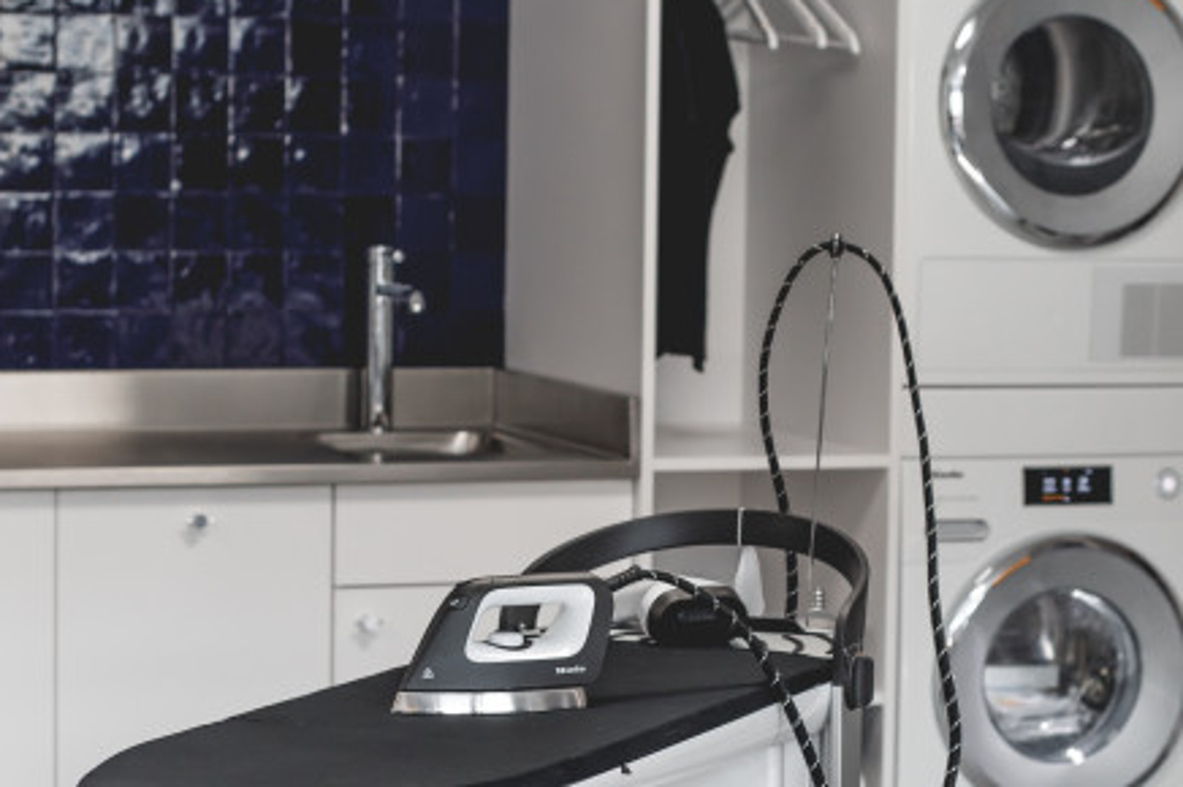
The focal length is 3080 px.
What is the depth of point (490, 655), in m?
3.12
